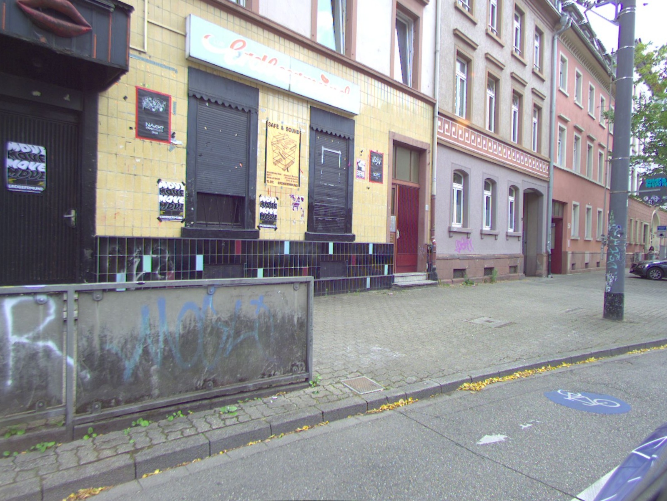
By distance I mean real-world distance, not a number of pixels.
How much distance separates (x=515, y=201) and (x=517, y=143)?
2202mm

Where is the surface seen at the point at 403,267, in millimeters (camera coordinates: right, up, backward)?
(1903, -441, -11480)

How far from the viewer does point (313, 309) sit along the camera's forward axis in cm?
719

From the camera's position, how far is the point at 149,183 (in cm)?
626

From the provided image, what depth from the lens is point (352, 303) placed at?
26.7 ft

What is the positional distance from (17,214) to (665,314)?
12.1m

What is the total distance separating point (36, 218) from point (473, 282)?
11.4 metres

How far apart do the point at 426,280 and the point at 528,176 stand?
885 centimetres

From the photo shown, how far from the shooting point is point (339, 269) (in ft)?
30.9

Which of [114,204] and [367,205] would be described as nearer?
[114,204]

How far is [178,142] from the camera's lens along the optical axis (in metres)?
6.52

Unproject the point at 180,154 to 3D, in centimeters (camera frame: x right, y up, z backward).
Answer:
(-247, 149, -656)

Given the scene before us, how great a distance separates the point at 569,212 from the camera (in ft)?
70.3

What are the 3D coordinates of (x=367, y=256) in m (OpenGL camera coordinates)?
(0.80, -0.15, -9.87)

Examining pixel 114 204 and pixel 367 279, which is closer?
pixel 114 204

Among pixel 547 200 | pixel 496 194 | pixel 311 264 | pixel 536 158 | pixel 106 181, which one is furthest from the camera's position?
pixel 547 200

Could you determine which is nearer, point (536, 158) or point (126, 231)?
point (126, 231)

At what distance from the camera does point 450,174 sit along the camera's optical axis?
12.7 metres

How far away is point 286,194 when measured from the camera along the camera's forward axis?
8.18 meters

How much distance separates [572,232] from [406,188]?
47.2 ft

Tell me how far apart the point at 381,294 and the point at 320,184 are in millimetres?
2746

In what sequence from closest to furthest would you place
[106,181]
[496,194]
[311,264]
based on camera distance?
1. [106,181]
2. [311,264]
3. [496,194]

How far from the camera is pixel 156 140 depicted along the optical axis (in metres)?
6.28
